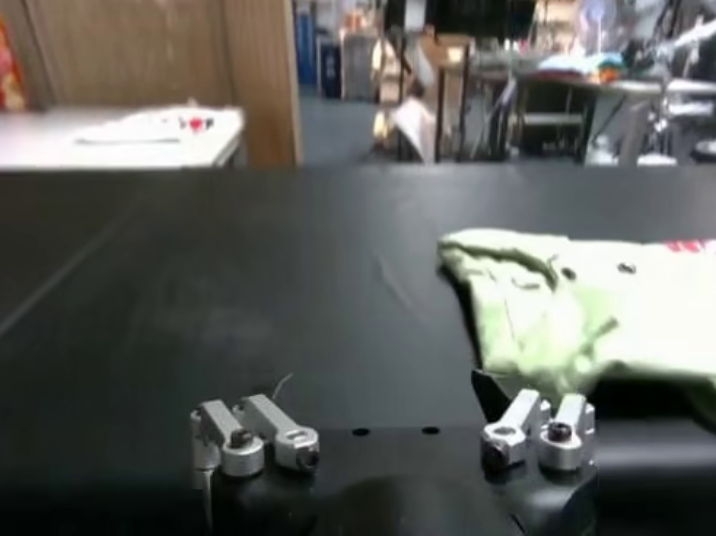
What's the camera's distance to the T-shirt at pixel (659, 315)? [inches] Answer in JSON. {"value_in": 12.3}
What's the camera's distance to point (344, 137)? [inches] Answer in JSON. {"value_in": 176.1}
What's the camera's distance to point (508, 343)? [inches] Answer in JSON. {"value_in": 12.8}
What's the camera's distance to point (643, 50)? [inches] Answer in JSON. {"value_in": 98.5}
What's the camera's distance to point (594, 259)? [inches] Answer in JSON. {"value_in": 15.0}
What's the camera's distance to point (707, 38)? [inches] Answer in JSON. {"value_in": 91.4}
